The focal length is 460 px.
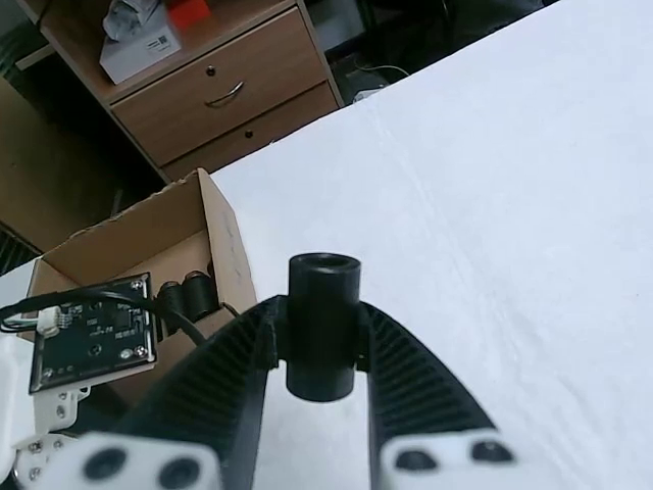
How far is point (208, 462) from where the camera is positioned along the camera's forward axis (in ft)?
0.24

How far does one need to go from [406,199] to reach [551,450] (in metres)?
0.17

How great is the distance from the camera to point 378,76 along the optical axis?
1377mm

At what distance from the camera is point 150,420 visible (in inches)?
3.32

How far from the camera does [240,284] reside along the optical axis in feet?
0.91

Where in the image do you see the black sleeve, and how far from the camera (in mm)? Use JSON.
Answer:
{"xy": [325, 306], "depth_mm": 129}

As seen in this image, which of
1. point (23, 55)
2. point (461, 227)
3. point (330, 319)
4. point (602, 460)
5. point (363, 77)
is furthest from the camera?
point (363, 77)

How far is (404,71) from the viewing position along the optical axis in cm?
132.7

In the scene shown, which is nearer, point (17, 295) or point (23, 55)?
point (17, 295)

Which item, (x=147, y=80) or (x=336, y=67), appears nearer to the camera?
(x=147, y=80)

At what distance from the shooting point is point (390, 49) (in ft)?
4.70

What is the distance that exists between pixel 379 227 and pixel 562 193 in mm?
107

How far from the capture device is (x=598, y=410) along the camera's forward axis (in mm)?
189

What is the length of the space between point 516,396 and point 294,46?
0.84 m

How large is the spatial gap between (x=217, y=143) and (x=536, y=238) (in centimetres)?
84.6

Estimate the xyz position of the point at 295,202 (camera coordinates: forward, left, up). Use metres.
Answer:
(0.346, 0.021, 0.028)

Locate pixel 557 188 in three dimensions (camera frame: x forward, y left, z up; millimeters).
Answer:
(263, -133, 29)

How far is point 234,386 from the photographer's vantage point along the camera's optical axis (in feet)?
0.31
